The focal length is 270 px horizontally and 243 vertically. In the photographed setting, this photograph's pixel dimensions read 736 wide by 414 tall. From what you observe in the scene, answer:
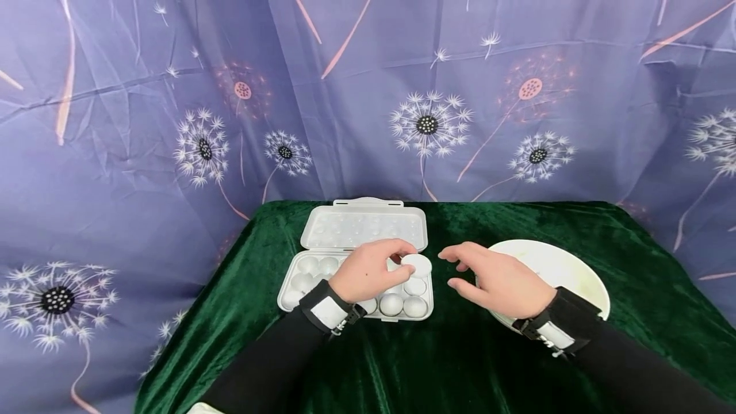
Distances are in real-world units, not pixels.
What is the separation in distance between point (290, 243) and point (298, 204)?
179 mm

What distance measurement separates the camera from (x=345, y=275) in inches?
15.23

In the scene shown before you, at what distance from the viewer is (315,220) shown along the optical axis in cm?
71.9

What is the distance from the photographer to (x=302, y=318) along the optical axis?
1.176 ft

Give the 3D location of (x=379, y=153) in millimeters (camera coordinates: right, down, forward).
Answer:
(35, -145, 672)

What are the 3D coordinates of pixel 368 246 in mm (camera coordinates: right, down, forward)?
(6, 66, 405)

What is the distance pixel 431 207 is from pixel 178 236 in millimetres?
597

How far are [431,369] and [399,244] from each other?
24.2 cm

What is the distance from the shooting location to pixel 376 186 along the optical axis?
2.472ft

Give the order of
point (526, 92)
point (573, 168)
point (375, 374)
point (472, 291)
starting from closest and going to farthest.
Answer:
point (472, 291), point (375, 374), point (526, 92), point (573, 168)

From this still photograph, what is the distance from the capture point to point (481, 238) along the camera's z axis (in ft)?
2.16

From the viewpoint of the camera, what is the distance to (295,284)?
0.58 meters

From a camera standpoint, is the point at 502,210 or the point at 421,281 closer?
the point at 421,281

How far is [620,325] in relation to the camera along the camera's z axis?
0.48m

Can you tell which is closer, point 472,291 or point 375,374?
point 472,291

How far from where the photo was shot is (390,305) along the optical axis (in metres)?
0.51

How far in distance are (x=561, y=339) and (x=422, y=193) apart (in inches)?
19.58

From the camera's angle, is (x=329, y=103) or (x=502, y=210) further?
(x=502, y=210)

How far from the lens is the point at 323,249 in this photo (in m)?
0.64

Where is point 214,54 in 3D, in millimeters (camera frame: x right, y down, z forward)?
(-313, -351, 571)

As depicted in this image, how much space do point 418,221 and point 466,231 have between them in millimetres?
121

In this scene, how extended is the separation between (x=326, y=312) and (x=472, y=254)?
21.6cm

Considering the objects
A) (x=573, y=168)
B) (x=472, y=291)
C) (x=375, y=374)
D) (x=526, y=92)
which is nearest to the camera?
(x=472, y=291)
